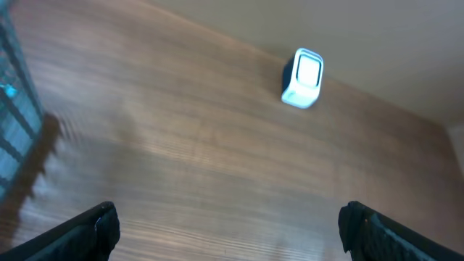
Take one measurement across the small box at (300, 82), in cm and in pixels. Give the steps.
Physical span: about 14.9 cm
Endpoints: (296, 106), (307, 49)
Span in pixels = sqrt((307 - 296)^2 + (106 - 49)^2) = 58 px
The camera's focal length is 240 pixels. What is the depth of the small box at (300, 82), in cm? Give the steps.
Distance from the camera = focal length * physical span / span in pixels = 240 * 14.9 / 58 = 61.7 cm
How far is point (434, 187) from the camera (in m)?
0.734
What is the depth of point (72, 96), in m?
0.440
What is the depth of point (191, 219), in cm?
43.2
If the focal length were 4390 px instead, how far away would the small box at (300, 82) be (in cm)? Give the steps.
Distance from the camera = focal length * physical span / span in pixels = 4390 * 14.9 / 58 = 1127.8 cm
